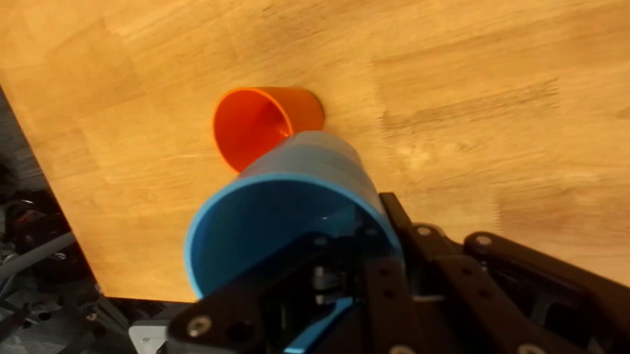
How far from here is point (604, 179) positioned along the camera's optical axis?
27.0cm

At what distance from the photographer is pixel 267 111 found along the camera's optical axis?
1.151ft

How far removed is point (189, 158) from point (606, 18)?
412 mm

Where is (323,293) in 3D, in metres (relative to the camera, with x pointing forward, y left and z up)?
(0.120, -0.002, -0.038)

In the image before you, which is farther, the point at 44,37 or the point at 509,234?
the point at 44,37

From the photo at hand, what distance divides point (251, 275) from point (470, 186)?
0.261 m

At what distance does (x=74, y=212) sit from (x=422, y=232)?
0.653 metres

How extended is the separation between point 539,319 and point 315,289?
67 millimetres

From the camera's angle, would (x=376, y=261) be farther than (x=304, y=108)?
No

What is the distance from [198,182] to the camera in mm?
453

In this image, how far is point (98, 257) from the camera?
623 mm

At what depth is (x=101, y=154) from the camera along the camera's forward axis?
0.517 m

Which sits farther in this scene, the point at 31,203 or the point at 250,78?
the point at 31,203

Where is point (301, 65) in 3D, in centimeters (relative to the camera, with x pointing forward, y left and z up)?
(33.9, 1.4, 10.7)

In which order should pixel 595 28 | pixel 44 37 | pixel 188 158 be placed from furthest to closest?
pixel 44 37 > pixel 188 158 > pixel 595 28

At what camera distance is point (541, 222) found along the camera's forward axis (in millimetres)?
300

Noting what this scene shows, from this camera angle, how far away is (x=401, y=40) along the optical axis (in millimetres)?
295

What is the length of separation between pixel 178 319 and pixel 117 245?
1.906 feet

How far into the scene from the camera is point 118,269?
23.93 inches

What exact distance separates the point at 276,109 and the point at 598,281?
0.990 feet

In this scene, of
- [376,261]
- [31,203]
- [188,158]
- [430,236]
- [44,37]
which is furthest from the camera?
[31,203]

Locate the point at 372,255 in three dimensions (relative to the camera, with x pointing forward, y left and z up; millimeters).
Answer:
(110, -17, -23)

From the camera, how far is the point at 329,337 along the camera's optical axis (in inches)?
3.28
